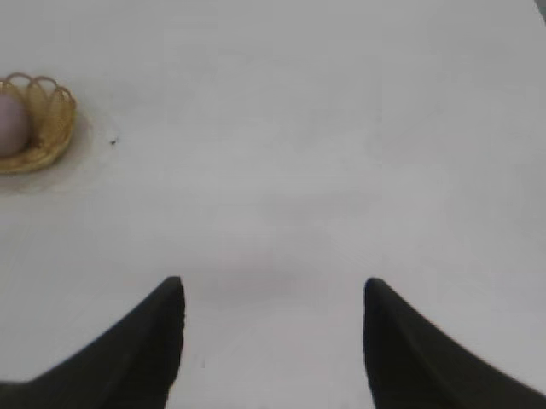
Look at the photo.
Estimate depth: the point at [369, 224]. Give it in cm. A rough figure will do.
34 centimeters.
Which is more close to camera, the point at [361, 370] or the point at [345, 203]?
The point at [361, 370].
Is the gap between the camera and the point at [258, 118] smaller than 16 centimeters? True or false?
False.
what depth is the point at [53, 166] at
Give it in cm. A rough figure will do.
38 centimeters.
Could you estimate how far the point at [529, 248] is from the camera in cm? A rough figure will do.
32 centimeters.
